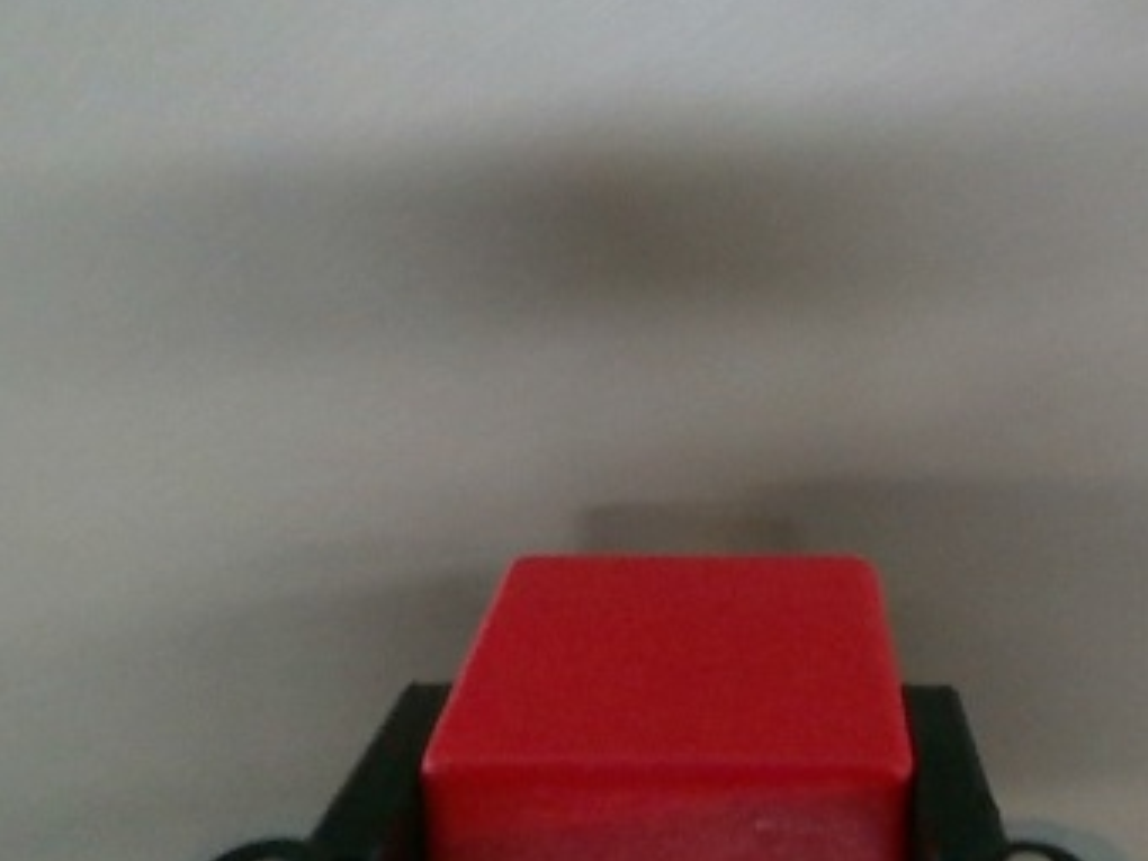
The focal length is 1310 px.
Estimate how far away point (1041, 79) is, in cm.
19.5
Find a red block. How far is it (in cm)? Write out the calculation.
Location: (670, 761)
Endpoints: (427, 806), (906, 806)
Apparent size = 906 - 427 = 479 px
Real size ≈ 4.8 cm
Distance from the camera = focal length · real size / apparent size = 1310 · 4.8 / 479 = 13.1 cm
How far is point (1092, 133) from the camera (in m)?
0.197
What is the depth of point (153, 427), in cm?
20.0
